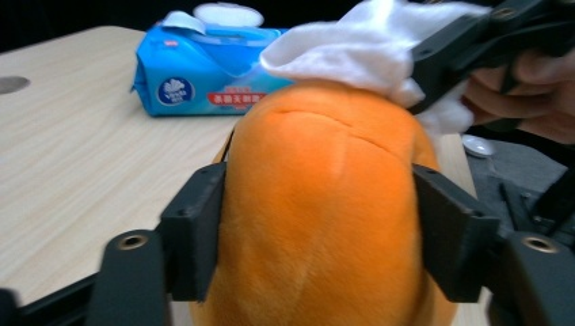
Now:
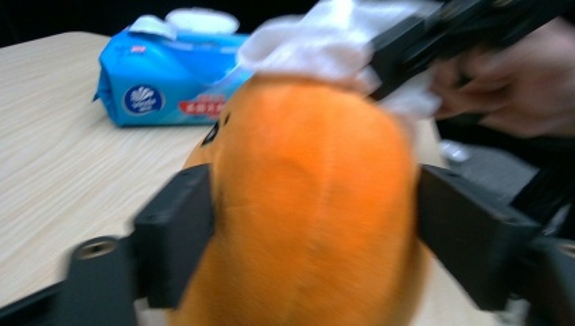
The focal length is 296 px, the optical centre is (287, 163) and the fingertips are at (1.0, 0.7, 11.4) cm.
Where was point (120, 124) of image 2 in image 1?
[153, 114]
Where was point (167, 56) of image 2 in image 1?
[197, 50]
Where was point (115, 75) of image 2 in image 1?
[151, 68]
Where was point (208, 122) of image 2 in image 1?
[234, 113]
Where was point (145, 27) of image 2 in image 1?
[177, 23]
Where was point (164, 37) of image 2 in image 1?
[194, 31]
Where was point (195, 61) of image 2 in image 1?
[223, 55]
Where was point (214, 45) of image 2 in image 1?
[241, 38]
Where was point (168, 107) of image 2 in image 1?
[198, 98]
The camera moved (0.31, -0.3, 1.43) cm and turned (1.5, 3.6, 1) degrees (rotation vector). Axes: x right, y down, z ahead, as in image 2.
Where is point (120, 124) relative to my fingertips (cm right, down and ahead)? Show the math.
Match in image 1: (153, 114)
Lens distortion: small, but the point shifts too little to triangulate reliably
Depth by eye ~ 28.4 cm
Right of the camera ~ -16.2 cm
Down from the camera ~ -3.8 cm
Offset = (right, down, depth) - fingertips = (-16.2, -3.8, 28.4) - (1.0, 0.7, 11.4) = (-17.2, -4.5, 17.0) cm
Between the fingers? no
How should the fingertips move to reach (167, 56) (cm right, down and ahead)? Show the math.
Match in image 1: (197, 50)
Lens distortion: small
Corrected for the turn = (197, 50) rotated by (-1.5, -3.6, -1) degrees = (175, 58)
Disparity in x = 175 - 167 = 8 px, too small to triangulate
Depth by eye ~ 27.4 cm
Right of the camera = (x - centre x) * depth / focal length = (167 - 287) * 27.4 / 296 = -11.1 cm
Down from the camera = (y - centre y) * depth / focal length = (56 - 163) * 27.4 / 296 = -9.9 cm
Offset = (right, down, depth) - fingertips = (-11.1, -9.9, 27.4) - (1.0, 0.7, 11.4) = (-12.1, -10.6, 16.0) cm
Between the fingers? no
